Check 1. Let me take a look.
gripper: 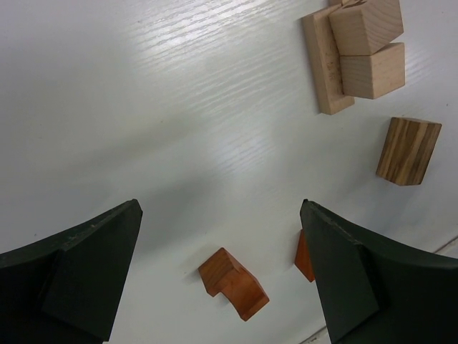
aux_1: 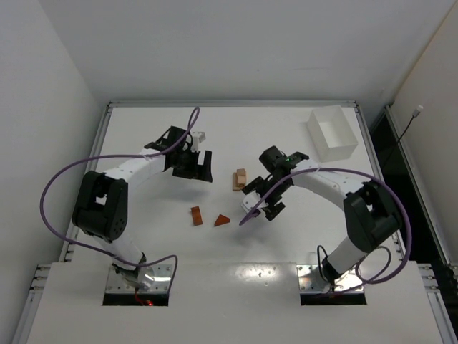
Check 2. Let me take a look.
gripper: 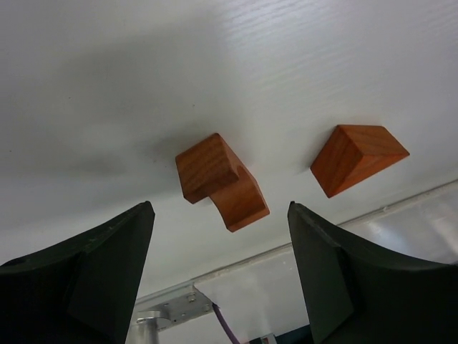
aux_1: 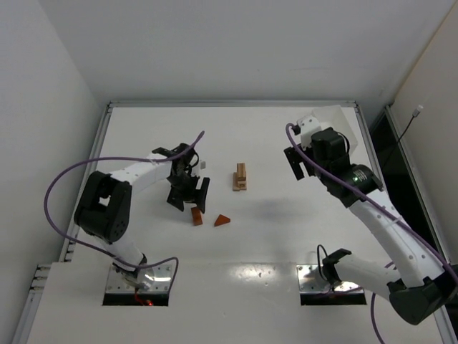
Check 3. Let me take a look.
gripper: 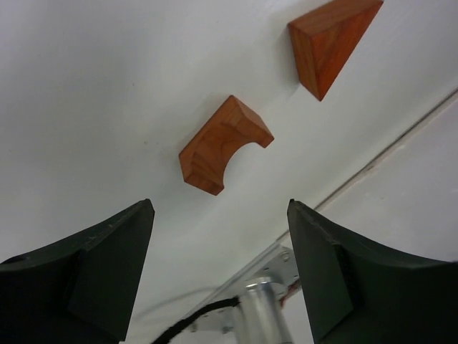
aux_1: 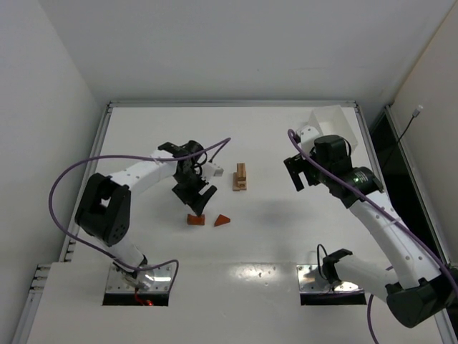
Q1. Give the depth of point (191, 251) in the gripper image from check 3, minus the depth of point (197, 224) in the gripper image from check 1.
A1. 0.059m.

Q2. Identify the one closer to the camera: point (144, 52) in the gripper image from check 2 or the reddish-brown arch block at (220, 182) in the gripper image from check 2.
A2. Point (144, 52) in the gripper image from check 2.

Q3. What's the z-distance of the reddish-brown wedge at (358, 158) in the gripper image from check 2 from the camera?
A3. 0.169m.

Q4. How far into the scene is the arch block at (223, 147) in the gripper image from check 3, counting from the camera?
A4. 0.191m.

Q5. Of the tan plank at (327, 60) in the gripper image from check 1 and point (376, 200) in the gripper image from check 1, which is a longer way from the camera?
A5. Point (376, 200) in the gripper image from check 1.

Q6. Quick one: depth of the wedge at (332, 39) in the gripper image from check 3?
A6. 0.148m.

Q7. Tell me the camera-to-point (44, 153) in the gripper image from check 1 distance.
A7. 0.172m.

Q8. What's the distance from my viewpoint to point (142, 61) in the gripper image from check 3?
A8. 0.157m.

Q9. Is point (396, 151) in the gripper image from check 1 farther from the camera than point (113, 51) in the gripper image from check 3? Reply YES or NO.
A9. YES.

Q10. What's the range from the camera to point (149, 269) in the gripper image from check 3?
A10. 0.290m.

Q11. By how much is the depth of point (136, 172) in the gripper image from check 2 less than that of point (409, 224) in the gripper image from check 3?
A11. 0.210m.

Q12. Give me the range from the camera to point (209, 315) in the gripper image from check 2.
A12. 0.423m.

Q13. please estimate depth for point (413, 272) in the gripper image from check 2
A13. 0.046m.

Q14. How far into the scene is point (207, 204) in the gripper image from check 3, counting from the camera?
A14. 0.249m.

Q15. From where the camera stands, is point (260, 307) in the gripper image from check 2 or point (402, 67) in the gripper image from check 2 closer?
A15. Point (402, 67) in the gripper image from check 2.

